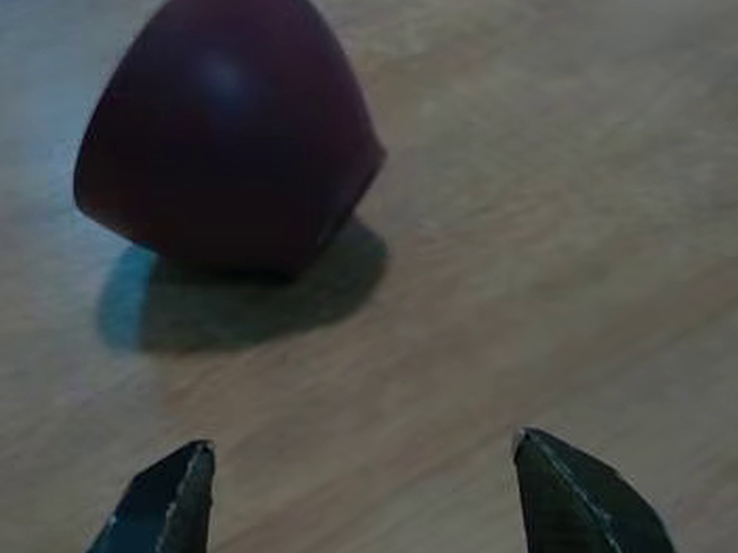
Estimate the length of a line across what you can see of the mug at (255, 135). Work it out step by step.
Actual size ≈ 7.3 cm
Endpoints: (125, 52), (358, 202)
Apparent size = √((358 − 125)² + (202 − 52)²) = 277 px
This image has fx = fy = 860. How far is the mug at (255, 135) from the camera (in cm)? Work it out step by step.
Distance = focal length × actual size ÷ apparent size = 860 × 7.3 ÷ 277 = 22.7 cm
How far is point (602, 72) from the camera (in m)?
0.318
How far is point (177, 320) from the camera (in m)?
0.249
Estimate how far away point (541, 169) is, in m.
0.281
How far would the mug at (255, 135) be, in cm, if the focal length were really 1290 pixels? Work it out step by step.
Distance = focal length × actual size ÷ apparent size = 1290 × 7.3 ÷ 277 = 34.0 cm
